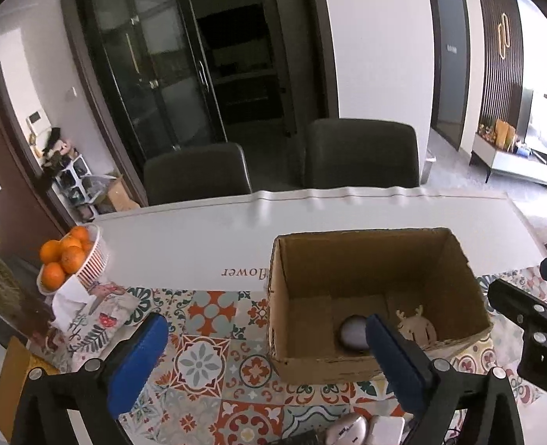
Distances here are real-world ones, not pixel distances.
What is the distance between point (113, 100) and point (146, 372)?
6.136 feet

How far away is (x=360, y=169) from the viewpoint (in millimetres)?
732

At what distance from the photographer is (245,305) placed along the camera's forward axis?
1.301ft

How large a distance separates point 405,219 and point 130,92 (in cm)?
175.0

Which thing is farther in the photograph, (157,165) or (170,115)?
(170,115)

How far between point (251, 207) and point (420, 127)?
1290mm

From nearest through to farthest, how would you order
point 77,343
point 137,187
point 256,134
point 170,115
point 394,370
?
point 394,370 < point 77,343 < point 170,115 < point 137,187 < point 256,134

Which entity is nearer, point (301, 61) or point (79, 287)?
point (79, 287)

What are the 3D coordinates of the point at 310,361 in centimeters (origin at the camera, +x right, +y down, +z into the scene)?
(3.2, 11.5, 17.5)

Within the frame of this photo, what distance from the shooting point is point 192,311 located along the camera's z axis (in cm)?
40.0

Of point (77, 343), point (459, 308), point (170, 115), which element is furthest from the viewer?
point (170, 115)

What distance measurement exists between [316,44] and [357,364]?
1.474 metres

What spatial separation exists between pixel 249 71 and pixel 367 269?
327.3cm

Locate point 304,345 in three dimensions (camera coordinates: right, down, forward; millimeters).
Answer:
(47, 181, 319)

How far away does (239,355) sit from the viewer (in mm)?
329

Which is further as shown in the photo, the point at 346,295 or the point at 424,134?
the point at 424,134

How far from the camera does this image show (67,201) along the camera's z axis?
4.835 feet

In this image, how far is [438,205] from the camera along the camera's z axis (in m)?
0.516

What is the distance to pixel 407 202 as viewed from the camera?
1.762 feet

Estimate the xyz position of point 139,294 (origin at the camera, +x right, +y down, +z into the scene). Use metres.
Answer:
(-0.290, 0.150, 0.445)

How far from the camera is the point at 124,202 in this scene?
1.655 meters

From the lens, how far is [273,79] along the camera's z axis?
2.807 metres

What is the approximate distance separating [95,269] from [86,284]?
0.048m
